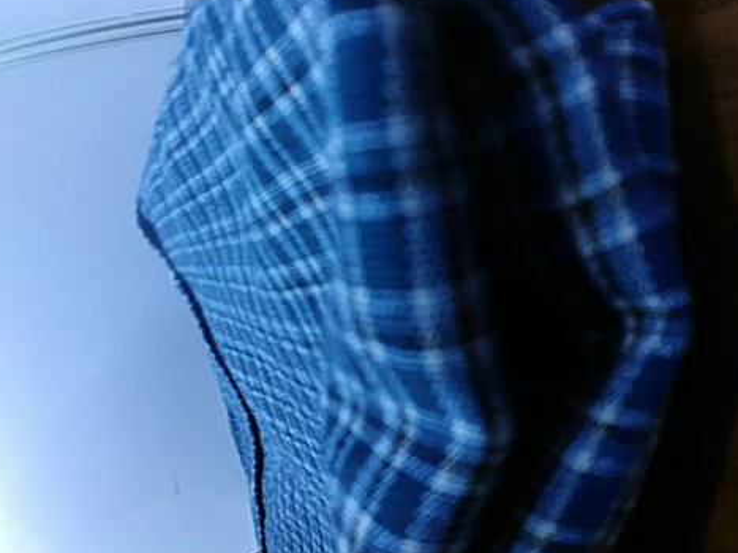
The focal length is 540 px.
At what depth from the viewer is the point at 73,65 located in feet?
2.185

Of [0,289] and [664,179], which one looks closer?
[664,179]

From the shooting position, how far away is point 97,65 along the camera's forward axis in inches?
26.68

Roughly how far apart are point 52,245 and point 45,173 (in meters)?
0.105

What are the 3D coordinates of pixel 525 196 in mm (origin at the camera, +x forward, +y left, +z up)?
(53, -16, 8)

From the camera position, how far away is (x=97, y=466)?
66.6cm

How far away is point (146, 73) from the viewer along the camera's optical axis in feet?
2.305

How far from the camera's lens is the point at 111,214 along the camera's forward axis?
68.5 cm

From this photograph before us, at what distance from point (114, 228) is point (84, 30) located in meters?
0.291

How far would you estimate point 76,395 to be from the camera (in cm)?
66.1

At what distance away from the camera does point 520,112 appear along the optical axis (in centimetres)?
5.1

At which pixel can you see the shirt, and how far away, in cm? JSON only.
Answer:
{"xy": [394, 294], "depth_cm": 5.0}

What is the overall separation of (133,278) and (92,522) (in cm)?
36.6

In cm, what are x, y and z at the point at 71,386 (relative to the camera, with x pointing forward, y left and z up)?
(65.9, 41.5, -15.2)

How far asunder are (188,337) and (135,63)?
407 millimetres

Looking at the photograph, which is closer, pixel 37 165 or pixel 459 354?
pixel 459 354

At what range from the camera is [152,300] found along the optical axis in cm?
70.0

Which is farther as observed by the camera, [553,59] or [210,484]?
[210,484]
